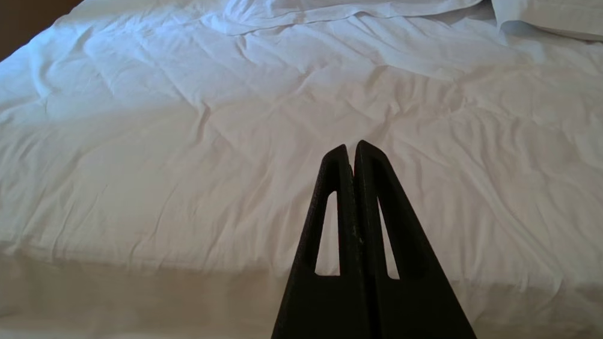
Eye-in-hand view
From the point at (x=0, y=211) to the bed at (x=172, y=132) it is 10 inches.
The scene depth at the point at (x=0, y=211) is 22 inches.
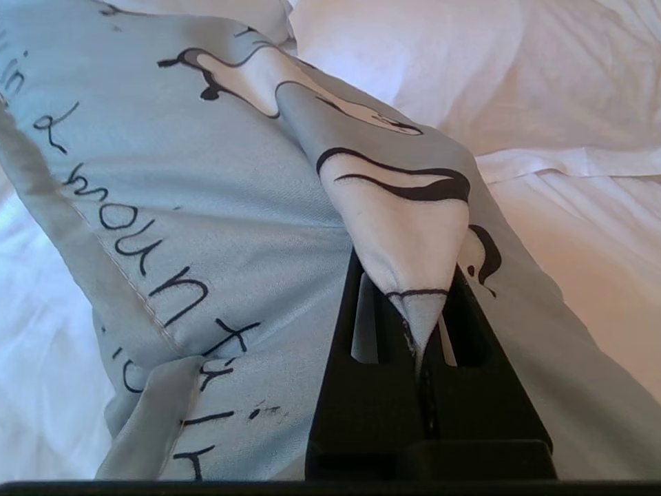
From the point at (x=574, y=225) to the penguin pillow at (x=216, y=227) it is 20 inches.
The scene depth at the penguin pillow at (x=216, y=227) is 5 inches.
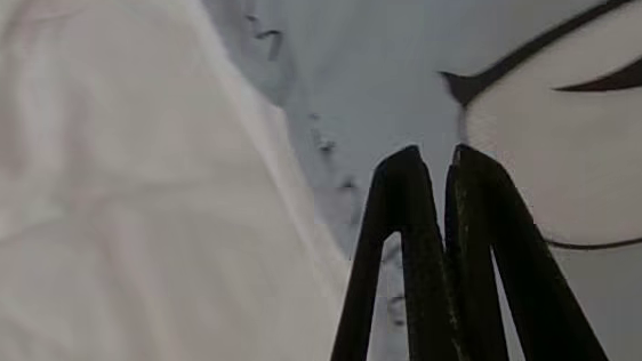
From the point at (x=112, y=215) to the point at (x=194, y=33) it is 5 inches.
The scene depth at the point at (x=194, y=33) is 18 inches.
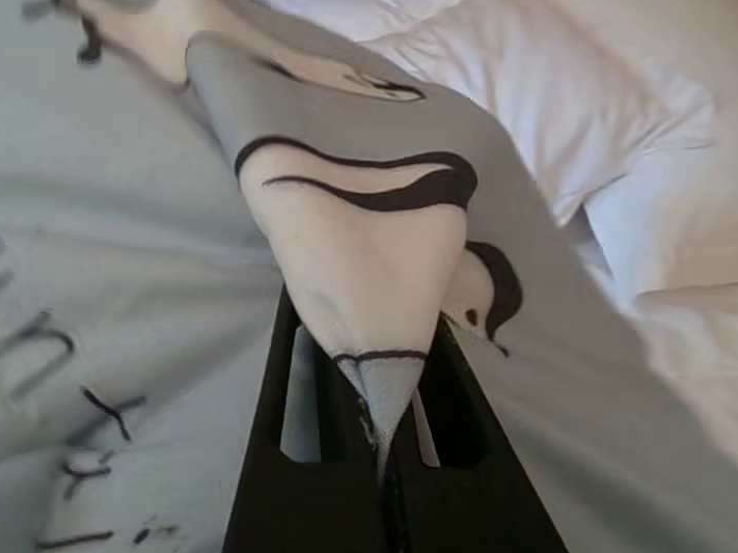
From the penguin pillow at (x=77, y=227) to the point at (x=489, y=26) it is 35 inches.
The scene depth at the penguin pillow at (x=77, y=227) is 5 inches.
